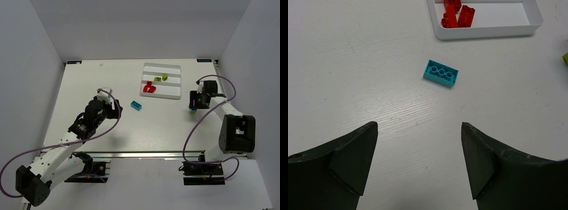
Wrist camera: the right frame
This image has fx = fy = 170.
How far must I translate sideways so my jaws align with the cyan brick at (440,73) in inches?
right by 1.5

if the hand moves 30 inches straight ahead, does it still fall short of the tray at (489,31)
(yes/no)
No

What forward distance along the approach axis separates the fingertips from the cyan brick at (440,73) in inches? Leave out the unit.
7.6

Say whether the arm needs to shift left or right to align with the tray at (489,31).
right

